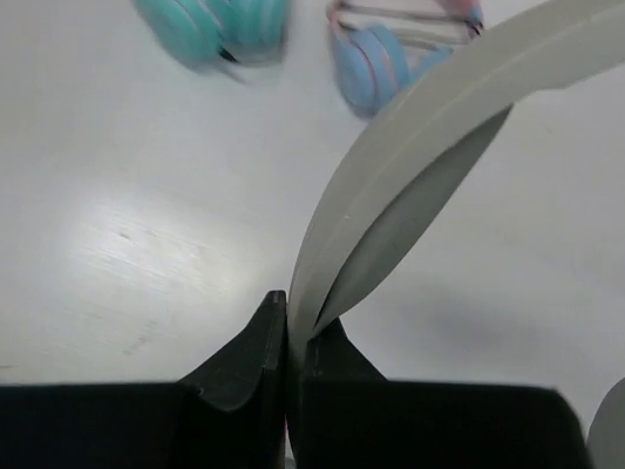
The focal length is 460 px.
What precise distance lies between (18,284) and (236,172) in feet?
0.755

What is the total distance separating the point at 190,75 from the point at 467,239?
349 mm

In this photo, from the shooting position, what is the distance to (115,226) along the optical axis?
452 millimetres

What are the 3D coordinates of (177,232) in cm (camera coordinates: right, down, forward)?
(-13.4, -0.1, 46.1)

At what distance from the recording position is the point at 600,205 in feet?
1.827

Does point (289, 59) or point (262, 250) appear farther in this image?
point (289, 59)

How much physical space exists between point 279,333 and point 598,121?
2.029 feet

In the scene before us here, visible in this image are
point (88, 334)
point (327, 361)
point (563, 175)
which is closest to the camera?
point (327, 361)

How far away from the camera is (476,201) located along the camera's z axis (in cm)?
52.7

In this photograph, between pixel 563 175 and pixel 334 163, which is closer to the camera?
pixel 334 163

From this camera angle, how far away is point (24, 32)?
0.467 meters

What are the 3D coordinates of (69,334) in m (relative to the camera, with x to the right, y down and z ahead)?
(-0.227, 0.094, 0.428)

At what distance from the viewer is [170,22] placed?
438 millimetres

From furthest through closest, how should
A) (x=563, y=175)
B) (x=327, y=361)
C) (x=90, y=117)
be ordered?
(x=563, y=175) > (x=90, y=117) > (x=327, y=361)

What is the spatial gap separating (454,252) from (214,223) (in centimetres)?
26.3

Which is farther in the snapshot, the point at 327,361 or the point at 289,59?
the point at 289,59

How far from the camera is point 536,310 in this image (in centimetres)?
51.8

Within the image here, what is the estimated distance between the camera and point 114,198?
0.456 metres

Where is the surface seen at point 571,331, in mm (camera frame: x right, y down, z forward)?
(301, 113, 522)

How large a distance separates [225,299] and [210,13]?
273mm

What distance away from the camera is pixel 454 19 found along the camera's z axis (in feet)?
1.778

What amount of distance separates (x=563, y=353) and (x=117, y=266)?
0.493 metres

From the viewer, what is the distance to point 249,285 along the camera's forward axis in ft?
1.526
